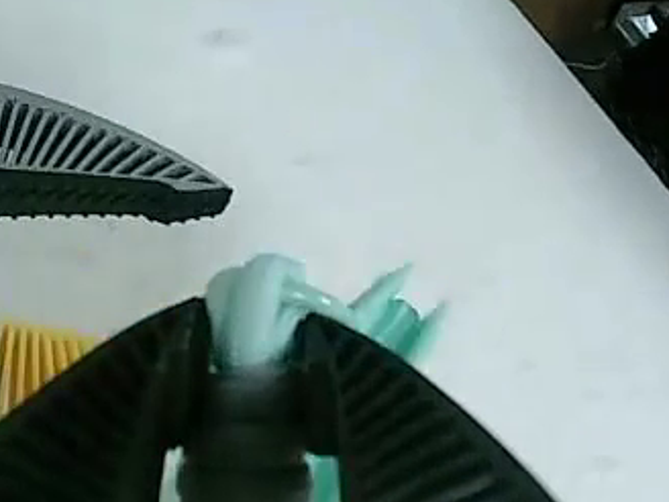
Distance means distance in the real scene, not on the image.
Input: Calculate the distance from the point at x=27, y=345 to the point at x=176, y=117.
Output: 12.0 inches
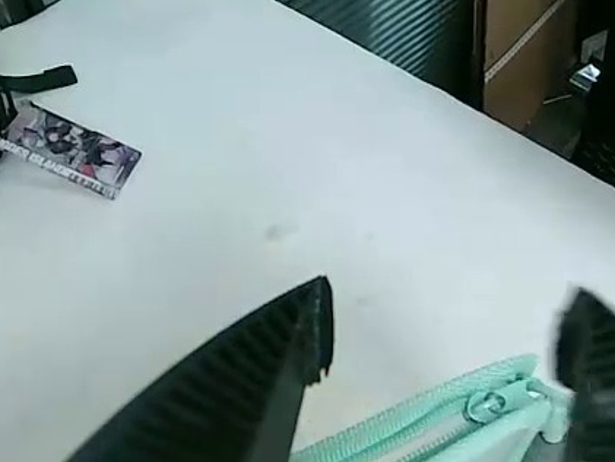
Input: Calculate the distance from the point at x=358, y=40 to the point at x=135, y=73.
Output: 23.5 inches
